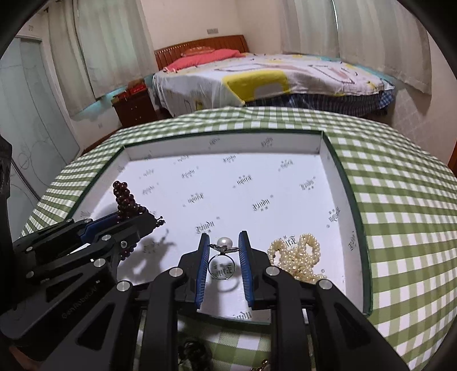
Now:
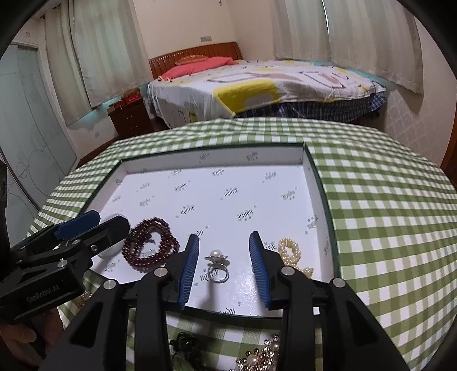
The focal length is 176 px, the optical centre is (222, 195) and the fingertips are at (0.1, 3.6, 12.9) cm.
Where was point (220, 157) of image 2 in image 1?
[231, 143]
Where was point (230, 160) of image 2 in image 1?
[243, 146]
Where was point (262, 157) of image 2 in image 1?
[277, 144]
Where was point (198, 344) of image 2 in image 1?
[207, 353]
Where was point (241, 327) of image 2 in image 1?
[257, 333]
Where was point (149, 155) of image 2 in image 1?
[154, 140]
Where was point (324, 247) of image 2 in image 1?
[349, 242]
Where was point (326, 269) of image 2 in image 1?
[353, 266]
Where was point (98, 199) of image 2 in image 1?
[98, 187]
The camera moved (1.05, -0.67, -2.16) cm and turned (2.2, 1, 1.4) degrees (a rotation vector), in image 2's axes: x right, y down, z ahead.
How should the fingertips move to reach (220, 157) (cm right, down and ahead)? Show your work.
Same point in image 1: (231, 143)
Lens distortion: small
With the camera's turn undone = (231, 143) rotated by (-2.2, -1, -1.4) degrees = (227, 150)
Parallax in x = 227 - 220 = 7 px, too small to triangulate
Depth ≈ 26.1 cm
Right of the camera = (x - centre x) × depth / focal length = (220 - 222) × 26.1 / 176 = -0.3 cm
Down from the camera = (y - centre y) × depth / focal length = (157 - 195) × 26.1 / 176 = -5.6 cm
Offset = (right, down, depth) - fingertips = (-0.3, -5.6, 26.1) - (0.1, 3.6, 12.9) = (-0.4, -9.2, 13.2) cm
Between the fingers? no
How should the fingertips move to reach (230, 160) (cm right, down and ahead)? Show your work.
Same point in image 1: (243, 146)
Lens distortion: small
With the camera's turn undone = (243, 146) rotated by (-2.2, -1, -1.4) degrees = (239, 153)
Parallax in x = 239 - 230 = 9 px, too small to triangulate
Depth ≈ 26.0 cm
Right of the camera = (x - centre x) × depth / focal length = (230 - 222) × 26.0 / 176 = 1.2 cm
Down from the camera = (y - centre y) × depth / focal length = (160 - 195) × 26.0 / 176 = -5.2 cm
Offset = (right, down, depth) - fingertips = (1.2, -5.2, 26.0) - (0.1, 3.6, 12.9) = (1.1, -8.8, 13.1) cm
Between the fingers? no
